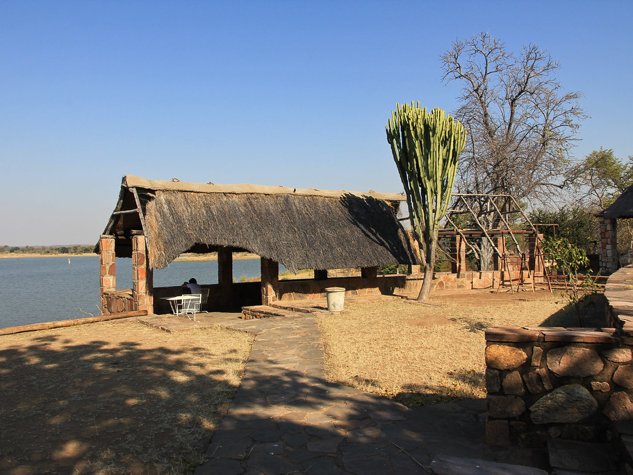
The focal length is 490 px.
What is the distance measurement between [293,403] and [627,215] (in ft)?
54.4

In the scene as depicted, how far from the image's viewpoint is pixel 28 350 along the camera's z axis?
330 inches

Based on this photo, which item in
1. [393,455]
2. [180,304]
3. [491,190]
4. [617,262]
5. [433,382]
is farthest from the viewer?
[491,190]

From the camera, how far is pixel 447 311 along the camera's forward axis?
38.6 feet

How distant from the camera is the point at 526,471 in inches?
130

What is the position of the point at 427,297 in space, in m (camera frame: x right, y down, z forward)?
(3.26, 1.76, 14.31)

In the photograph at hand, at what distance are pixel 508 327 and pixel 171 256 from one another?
910 cm

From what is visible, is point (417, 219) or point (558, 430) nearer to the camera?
point (558, 430)

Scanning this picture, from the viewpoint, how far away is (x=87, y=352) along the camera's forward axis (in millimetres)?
8145

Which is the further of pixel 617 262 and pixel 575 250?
pixel 617 262

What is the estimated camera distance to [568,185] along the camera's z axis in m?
25.0

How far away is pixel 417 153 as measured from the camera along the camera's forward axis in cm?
1355

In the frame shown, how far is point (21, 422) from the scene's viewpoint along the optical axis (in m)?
4.88

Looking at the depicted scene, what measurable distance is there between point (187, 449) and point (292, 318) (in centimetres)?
684

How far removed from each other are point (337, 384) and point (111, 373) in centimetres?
319

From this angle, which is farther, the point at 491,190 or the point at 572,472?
the point at 491,190

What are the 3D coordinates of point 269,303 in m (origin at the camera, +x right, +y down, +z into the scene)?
(-1.28, 1.78, 13.14)

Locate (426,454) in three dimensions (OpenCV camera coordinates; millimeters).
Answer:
(883, 1734, 3895)

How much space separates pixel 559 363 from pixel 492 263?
2179 cm

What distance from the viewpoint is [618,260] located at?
18.4 meters

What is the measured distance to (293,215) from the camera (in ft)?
47.6

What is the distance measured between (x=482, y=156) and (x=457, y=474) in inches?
911

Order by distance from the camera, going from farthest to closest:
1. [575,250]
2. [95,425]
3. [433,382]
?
[575,250], [433,382], [95,425]
